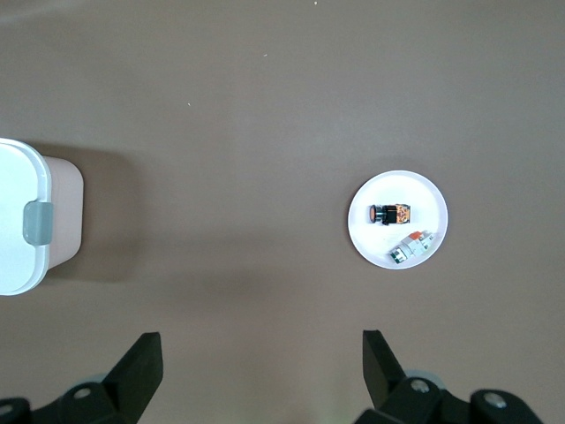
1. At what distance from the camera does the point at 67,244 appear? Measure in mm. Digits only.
605
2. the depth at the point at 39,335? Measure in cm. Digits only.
68.8
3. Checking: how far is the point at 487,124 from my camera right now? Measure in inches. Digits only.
24.8
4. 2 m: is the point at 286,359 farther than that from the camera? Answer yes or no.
No.
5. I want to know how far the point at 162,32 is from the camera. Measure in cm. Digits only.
62.3
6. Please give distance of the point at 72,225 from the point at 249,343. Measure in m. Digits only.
0.399
